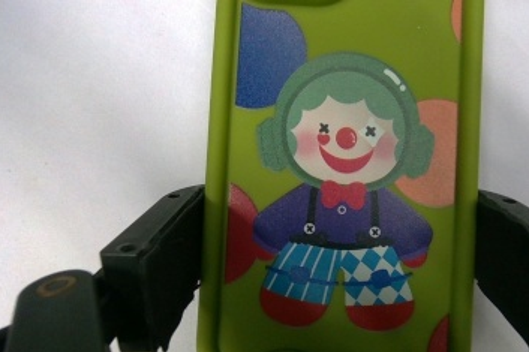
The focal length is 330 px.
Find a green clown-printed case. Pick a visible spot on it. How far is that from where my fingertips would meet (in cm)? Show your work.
Where the fingertips would meet: pixel (328, 198), depth: about 11.2 cm
Green clown-printed case: pixel (340, 181), depth: about 8.1 cm
Forward = object depth - fingertip depth = 8.1 - 11.2 = -3.1 cm
Right of the fingertips: about 0.1 cm
Down from the fingertips: about -0.6 cm
Distance = sqrt(forward^2 + right^2 + down^2) = sqrt((-3.1)^2 + 0.1^2 + (-0.6)^2) = 3.2 cm
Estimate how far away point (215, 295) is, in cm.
8.0
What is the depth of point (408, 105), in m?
0.081
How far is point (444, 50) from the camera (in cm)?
8.2
